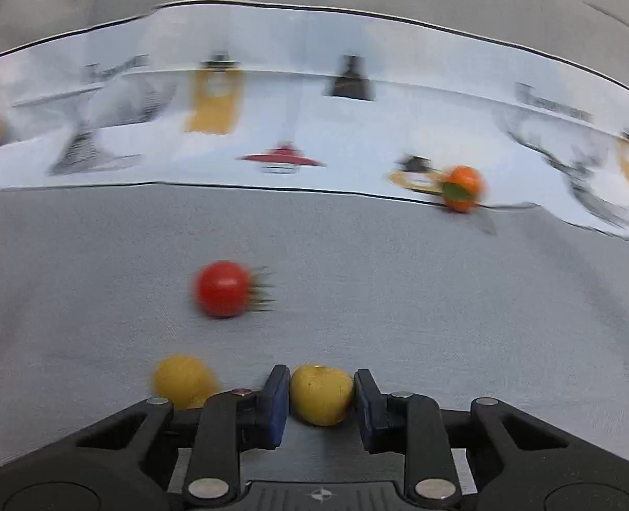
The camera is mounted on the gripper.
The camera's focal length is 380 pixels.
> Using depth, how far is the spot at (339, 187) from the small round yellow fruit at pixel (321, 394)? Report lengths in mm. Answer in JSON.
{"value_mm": 238}
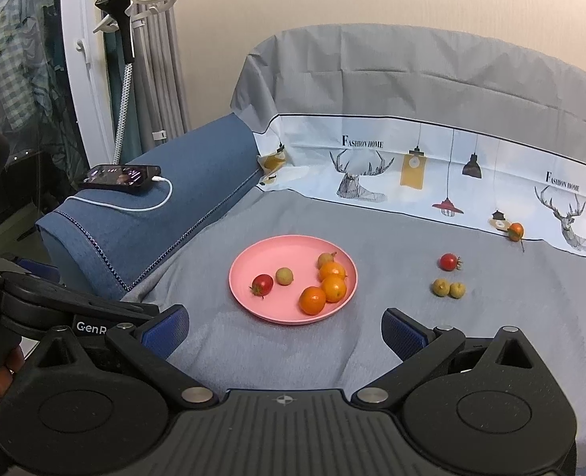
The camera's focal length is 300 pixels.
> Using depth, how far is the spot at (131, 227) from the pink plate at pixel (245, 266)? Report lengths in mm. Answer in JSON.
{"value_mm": 194}
